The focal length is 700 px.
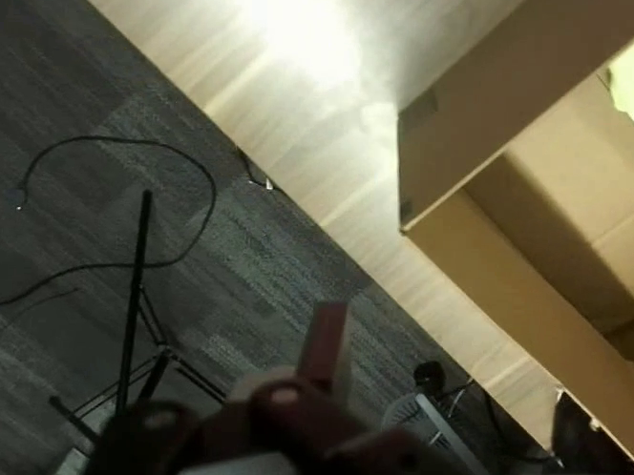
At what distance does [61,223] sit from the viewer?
63.53 inches

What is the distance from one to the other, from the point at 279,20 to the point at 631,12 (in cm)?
34.0

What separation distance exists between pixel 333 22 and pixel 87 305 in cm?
123.3

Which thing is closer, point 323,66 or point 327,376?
point 327,376

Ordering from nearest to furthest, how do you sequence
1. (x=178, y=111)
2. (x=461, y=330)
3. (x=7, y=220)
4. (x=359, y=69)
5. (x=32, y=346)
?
(x=359, y=69)
(x=461, y=330)
(x=178, y=111)
(x=7, y=220)
(x=32, y=346)

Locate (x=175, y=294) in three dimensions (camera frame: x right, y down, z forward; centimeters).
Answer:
(-31.9, 13.0, 166.3)

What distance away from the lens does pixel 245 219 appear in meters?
1.557

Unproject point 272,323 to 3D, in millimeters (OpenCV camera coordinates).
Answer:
(-100, 202, 1667)

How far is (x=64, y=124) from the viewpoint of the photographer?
150.8 centimetres

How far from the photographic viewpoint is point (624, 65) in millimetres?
628

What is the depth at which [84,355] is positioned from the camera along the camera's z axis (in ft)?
5.798

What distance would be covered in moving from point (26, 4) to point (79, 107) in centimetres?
20.9

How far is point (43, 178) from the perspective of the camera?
156.8 centimetres

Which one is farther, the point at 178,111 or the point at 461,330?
the point at 178,111

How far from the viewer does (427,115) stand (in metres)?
0.606

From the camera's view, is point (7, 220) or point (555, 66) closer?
point (555, 66)

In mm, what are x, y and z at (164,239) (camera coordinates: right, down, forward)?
(-330, 5, 1603)

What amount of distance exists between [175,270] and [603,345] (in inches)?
45.16

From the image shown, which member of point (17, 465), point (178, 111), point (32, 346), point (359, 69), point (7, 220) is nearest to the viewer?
point (359, 69)

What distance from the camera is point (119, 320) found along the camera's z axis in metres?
1.713

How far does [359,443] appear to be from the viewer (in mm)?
96

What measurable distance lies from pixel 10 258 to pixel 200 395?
0.525 metres

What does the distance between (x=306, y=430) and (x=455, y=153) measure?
38.9 centimetres
